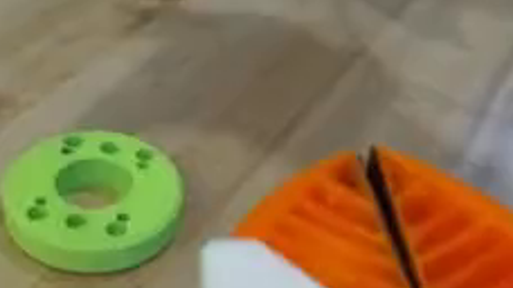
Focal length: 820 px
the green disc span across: 86 mm
